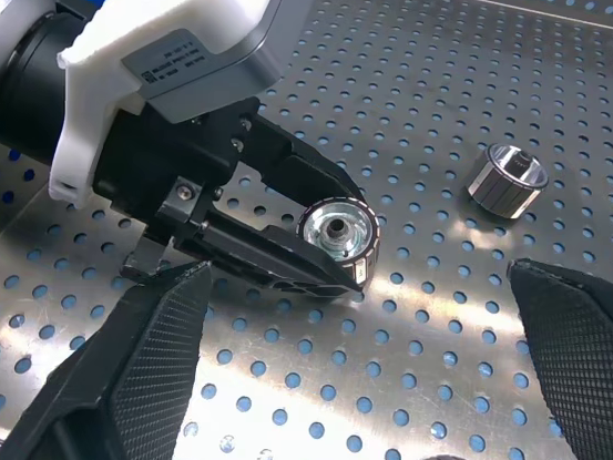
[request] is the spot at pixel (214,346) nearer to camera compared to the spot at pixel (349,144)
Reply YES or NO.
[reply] YES
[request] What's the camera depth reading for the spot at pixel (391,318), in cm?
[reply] approx. 20.8 cm
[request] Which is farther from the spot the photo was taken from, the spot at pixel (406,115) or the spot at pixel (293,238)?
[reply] the spot at pixel (406,115)
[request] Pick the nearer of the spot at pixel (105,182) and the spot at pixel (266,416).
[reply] the spot at pixel (105,182)
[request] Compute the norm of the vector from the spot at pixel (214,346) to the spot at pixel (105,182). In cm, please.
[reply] approx. 8.7 cm
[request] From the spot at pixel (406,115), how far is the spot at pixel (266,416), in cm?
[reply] approx. 20.7 cm
